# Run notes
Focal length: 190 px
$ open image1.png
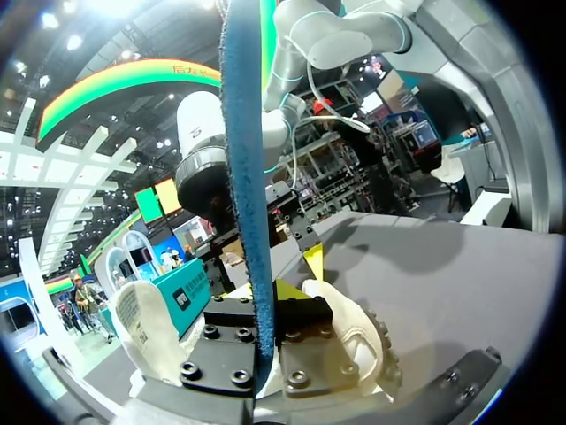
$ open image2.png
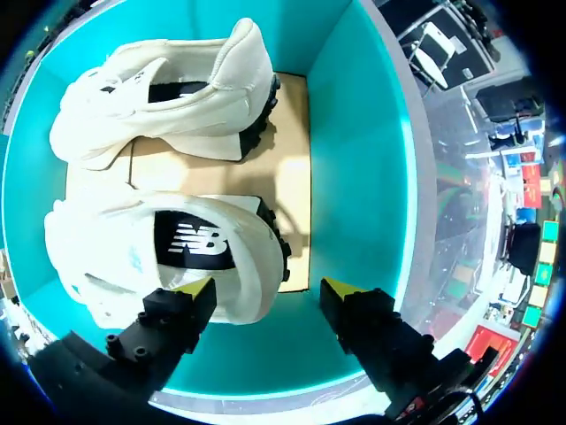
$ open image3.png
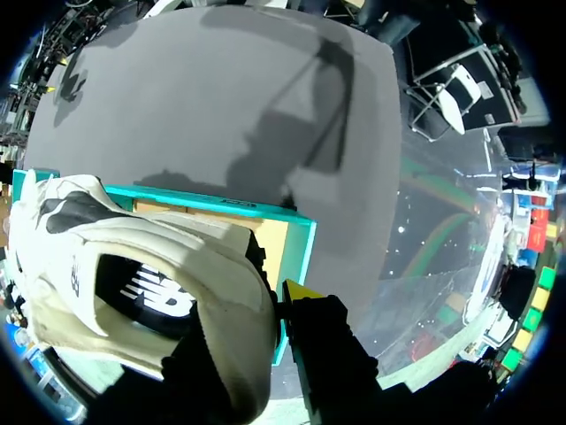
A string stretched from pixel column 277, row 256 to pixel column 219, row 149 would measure 25.3 centimetres.
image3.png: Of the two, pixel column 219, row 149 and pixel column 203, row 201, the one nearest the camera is pixel column 203, row 201.
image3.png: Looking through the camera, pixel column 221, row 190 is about 36.4 centimetres away.
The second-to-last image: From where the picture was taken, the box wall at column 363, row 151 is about 11.1 centimetres away.
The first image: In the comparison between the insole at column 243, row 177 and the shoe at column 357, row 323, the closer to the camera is the insole.
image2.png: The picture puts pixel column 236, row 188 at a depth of 19.1 centimetres.
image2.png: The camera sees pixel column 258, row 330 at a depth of 13.3 centimetres.
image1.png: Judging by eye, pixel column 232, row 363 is 4.8 centimetres from the camera.
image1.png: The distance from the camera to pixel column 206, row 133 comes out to 21.6 centimetres.
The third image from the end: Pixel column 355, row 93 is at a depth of 211.6 centimetres.
